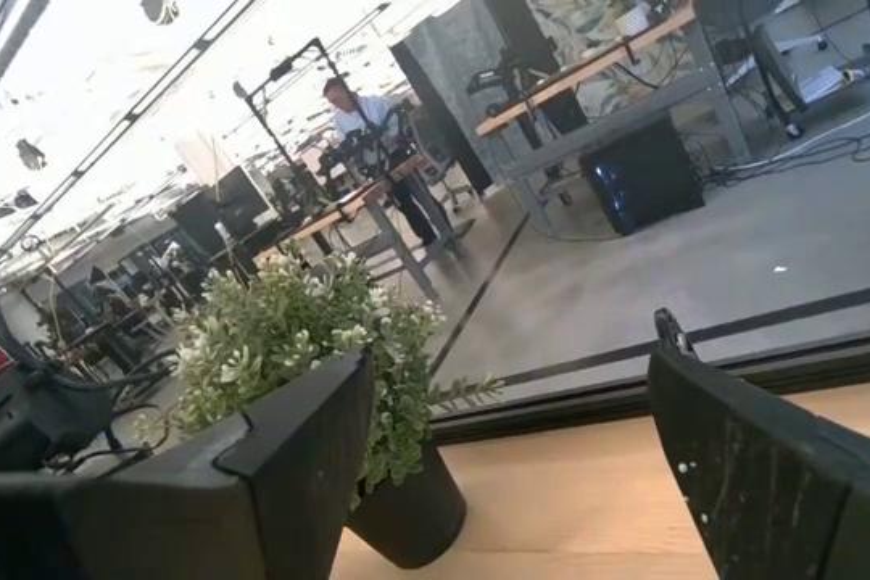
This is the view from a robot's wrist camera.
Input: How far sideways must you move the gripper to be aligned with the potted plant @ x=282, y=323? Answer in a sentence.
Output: The TCP must translate sideways to align with the potted plant @ x=282, y=323, by 11.4 centimeters left.
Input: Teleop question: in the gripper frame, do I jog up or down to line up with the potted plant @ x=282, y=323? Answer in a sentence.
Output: For pointing at the potted plant @ x=282, y=323, the required vertical shift in the tool frame is down.
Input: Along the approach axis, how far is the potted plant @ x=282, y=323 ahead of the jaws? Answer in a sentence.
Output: The remaining forward travel before the fingers are even with the potted plant @ x=282, y=323 is 16.4 centimeters.
